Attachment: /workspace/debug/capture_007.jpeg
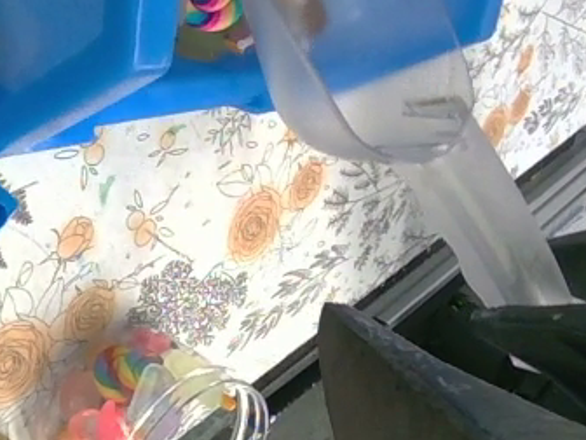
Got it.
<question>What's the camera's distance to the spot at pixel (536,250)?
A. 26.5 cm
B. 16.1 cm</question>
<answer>A. 26.5 cm</answer>
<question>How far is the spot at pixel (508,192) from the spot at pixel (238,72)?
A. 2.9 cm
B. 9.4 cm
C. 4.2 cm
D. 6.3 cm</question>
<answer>B. 9.4 cm</answer>
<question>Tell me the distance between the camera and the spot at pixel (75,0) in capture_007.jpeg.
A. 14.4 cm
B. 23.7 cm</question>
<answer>A. 14.4 cm</answer>
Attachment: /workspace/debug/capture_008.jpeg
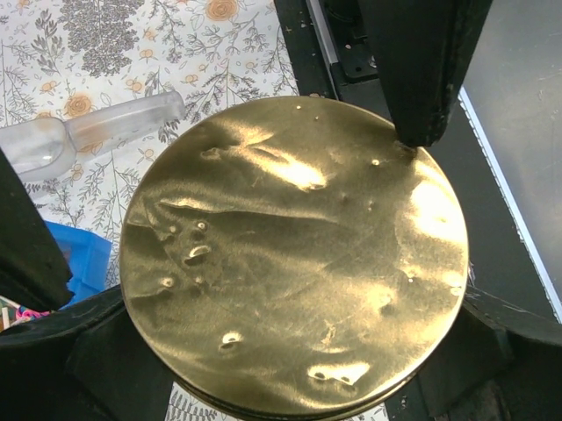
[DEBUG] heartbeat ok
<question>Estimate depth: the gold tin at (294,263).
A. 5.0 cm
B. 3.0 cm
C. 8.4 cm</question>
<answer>C. 8.4 cm</answer>
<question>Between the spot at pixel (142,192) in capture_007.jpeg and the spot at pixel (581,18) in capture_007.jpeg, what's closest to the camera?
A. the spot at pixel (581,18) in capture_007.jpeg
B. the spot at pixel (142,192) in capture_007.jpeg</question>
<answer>B. the spot at pixel (142,192) in capture_007.jpeg</answer>
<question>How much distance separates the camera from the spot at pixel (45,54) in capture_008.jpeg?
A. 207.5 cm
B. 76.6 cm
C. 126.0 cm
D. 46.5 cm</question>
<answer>D. 46.5 cm</answer>
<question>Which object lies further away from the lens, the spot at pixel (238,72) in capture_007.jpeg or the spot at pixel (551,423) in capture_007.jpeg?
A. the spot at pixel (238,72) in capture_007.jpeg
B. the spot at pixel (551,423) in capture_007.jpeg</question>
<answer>A. the spot at pixel (238,72) in capture_007.jpeg</answer>
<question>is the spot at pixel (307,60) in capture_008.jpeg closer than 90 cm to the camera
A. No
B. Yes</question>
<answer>B. Yes</answer>
